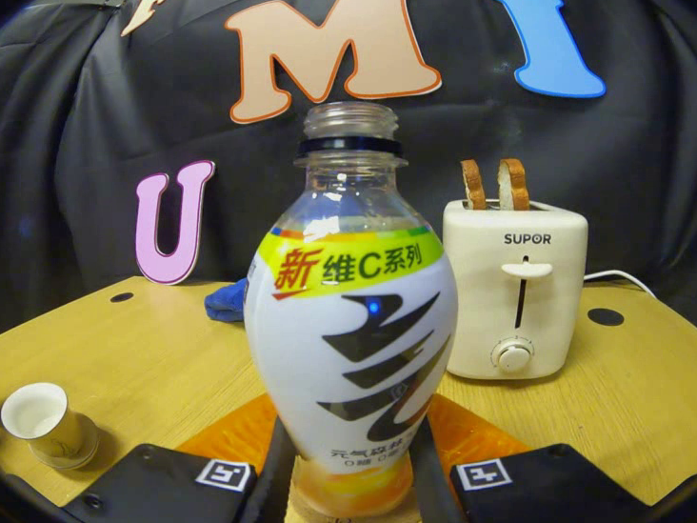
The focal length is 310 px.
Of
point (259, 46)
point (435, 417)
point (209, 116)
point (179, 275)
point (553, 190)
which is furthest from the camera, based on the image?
point (179, 275)

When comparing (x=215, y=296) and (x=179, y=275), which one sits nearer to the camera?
(x=215, y=296)

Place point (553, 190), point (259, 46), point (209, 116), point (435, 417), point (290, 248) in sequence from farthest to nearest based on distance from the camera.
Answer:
point (209, 116)
point (259, 46)
point (553, 190)
point (435, 417)
point (290, 248)

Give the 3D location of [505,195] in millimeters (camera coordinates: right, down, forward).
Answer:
(179, -85, 309)

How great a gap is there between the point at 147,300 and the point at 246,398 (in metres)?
0.454

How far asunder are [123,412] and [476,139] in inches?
24.27

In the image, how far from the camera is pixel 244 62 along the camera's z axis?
18.53 inches

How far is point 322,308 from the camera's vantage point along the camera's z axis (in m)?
0.062

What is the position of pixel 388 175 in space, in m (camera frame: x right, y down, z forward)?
(0.011, -0.028, 0.083)

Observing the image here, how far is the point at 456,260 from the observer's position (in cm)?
23.3

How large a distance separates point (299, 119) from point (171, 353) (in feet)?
1.559

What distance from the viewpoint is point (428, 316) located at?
67mm

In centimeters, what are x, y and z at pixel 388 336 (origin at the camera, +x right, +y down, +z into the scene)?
(0.9, 1.8, 6.3)

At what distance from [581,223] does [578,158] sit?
0.969ft

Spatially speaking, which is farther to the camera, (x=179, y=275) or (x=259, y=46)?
(x=179, y=275)

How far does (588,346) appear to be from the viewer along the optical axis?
0.857 feet

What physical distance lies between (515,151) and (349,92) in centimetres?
29.4

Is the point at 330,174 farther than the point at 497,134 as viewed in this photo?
No

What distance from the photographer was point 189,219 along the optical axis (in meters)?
0.606

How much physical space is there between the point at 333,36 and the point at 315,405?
1.990ft

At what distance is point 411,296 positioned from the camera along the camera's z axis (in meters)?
0.065

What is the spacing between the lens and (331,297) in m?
0.063

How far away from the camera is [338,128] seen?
0.256 feet
